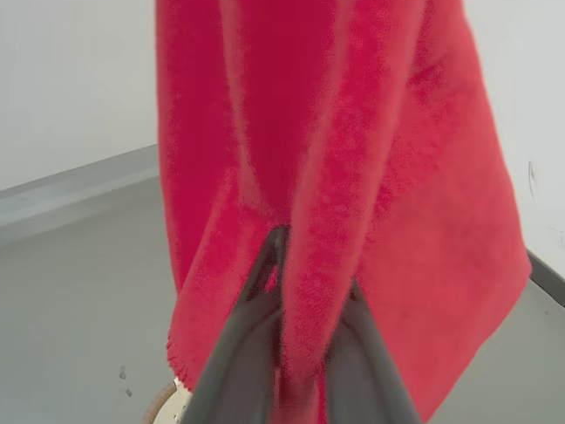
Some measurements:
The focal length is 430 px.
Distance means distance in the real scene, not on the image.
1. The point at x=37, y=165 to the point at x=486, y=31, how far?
around 80.8 cm
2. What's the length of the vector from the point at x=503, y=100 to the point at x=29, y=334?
around 83.7 cm
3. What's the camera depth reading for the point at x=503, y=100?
around 70.5 cm
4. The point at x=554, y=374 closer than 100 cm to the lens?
yes
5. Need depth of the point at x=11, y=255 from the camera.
around 76.2 cm
